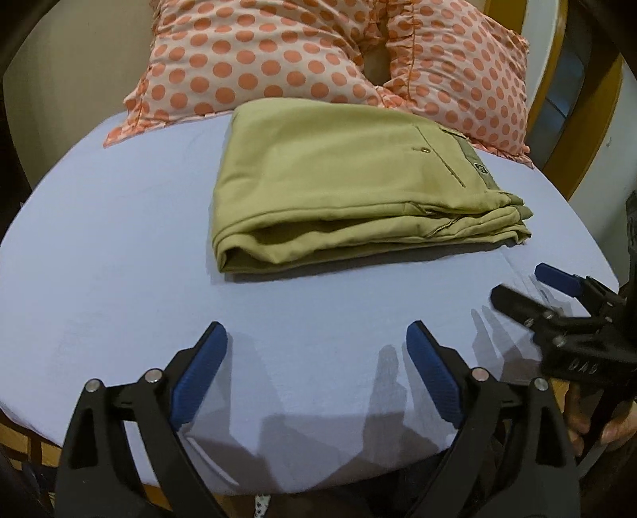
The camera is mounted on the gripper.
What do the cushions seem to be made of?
Soft fabric
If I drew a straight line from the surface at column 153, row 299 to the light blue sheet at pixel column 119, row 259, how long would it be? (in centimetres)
5.3cm
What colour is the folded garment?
The folded garment is yellowish green.
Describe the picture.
A folded green garment lies on a pale sheet in front of two polka-dot cushions, with black grippers with blue pads reaching in from the bottom and right.
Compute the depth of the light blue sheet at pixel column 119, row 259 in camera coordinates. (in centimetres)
13.6cm
